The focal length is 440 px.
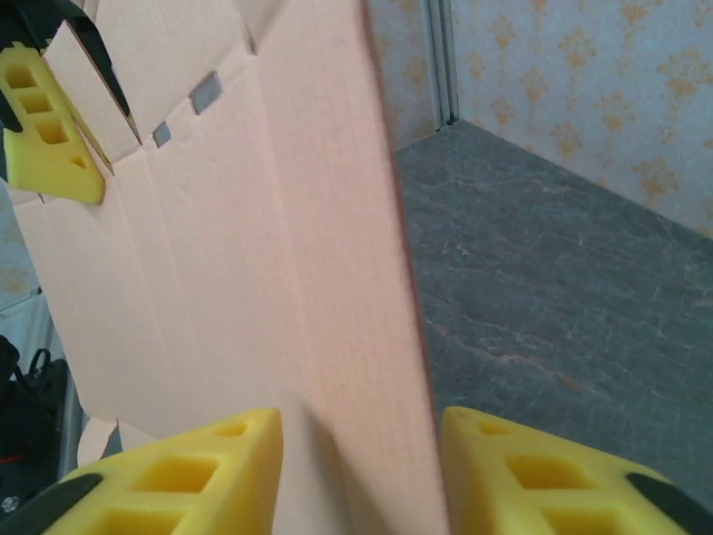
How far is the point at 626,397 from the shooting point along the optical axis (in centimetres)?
37.8

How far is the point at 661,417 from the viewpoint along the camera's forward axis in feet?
1.181

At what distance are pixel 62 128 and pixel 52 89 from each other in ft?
0.055

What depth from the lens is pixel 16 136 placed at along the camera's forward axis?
17.2 centimetres

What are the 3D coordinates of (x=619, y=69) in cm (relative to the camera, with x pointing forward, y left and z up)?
(50.1, -30.1, 22.6)

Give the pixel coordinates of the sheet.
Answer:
(223, 224)

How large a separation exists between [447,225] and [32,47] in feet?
1.620

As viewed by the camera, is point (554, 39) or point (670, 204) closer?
point (670, 204)

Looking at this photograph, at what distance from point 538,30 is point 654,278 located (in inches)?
14.26

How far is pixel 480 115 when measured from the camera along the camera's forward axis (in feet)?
2.579

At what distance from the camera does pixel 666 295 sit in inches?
17.42

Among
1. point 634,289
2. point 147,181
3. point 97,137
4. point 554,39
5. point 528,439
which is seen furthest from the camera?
point 554,39

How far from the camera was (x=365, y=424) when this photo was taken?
0.298 feet

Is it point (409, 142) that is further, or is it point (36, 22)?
point (409, 142)

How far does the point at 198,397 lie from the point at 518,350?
349mm

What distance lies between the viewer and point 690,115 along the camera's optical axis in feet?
1.484

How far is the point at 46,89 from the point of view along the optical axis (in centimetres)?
18.2

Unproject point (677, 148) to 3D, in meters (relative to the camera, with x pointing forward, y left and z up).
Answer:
(0.479, -0.352, 0.128)
